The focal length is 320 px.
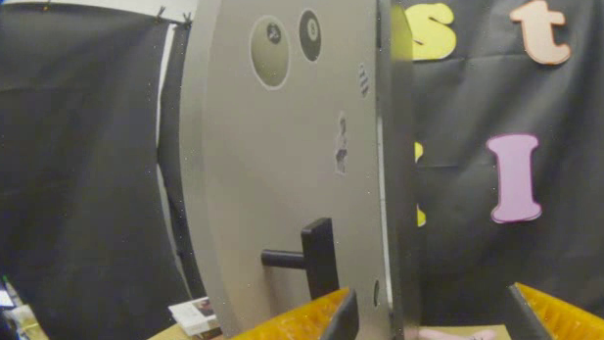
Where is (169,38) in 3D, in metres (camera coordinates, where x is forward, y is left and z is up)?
(1.399, 0.734, 0.719)

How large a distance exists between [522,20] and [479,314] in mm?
1209

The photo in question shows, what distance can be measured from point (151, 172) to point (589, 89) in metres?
1.732

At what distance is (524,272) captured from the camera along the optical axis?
816 millimetres

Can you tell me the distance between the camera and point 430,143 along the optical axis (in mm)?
934

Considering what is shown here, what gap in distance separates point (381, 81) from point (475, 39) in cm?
69.8

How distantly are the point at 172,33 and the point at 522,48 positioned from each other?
5.130 ft

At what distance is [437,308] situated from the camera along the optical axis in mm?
947

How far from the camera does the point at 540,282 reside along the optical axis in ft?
2.594

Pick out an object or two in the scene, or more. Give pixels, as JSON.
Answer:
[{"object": "grey cabinet door", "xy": [284, 135]}]

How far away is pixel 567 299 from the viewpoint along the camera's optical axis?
74.3 centimetres

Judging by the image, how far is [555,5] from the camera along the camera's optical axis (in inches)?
28.49

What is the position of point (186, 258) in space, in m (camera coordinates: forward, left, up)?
(1.319, 0.543, -0.421)

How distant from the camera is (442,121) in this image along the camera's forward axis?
0.915 meters

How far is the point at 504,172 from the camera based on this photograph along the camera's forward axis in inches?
32.71
